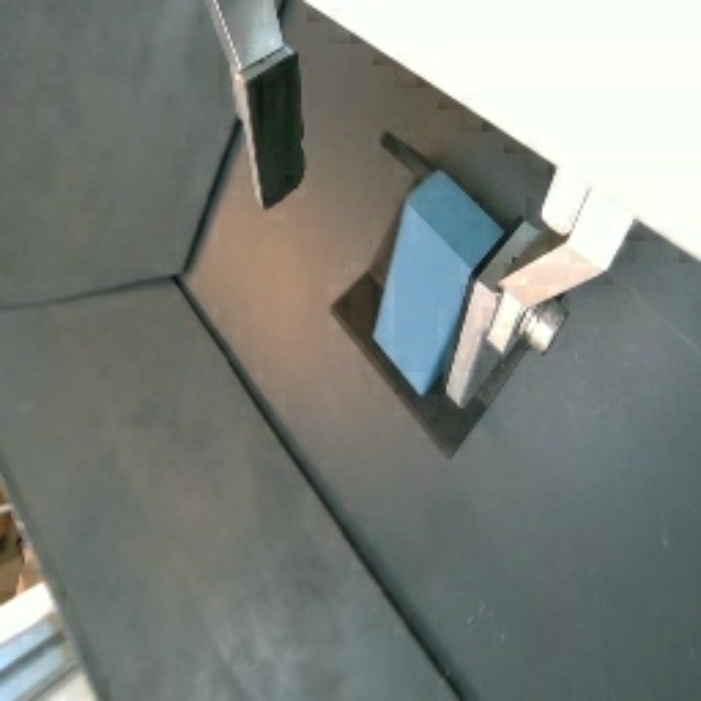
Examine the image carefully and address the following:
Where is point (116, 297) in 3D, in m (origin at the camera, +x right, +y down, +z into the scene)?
(-0.240, -0.042, 0.451)

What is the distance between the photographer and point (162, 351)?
42.9 centimetres

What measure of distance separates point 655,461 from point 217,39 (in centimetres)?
40.1

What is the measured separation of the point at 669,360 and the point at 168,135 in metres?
0.408

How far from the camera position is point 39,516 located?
0.375 m

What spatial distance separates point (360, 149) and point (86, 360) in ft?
1.024

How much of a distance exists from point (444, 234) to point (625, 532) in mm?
190

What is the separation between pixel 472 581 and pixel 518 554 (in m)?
0.041

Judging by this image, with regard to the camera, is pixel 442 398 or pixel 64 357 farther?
pixel 64 357

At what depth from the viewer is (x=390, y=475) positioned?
1.157ft

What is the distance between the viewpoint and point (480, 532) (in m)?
0.318

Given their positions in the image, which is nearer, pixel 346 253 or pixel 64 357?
pixel 346 253

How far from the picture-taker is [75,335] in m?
0.435

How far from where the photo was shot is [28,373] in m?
0.421

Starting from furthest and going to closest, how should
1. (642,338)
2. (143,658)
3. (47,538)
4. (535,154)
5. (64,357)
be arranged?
(64,357), (47,538), (143,658), (535,154), (642,338)

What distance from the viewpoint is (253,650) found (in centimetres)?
34.0

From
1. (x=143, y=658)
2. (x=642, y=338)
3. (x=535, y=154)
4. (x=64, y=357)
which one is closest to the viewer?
(x=642, y=338)

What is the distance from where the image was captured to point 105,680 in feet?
1.102

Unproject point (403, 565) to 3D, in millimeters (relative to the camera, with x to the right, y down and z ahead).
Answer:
(51, 134, 354)

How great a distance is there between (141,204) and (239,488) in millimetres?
228

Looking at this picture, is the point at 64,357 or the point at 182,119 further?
the point at 64,357

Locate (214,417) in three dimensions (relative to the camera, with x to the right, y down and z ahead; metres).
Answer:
(-0.121, 0.048, 0.405)

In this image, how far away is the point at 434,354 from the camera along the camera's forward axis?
0.266 m
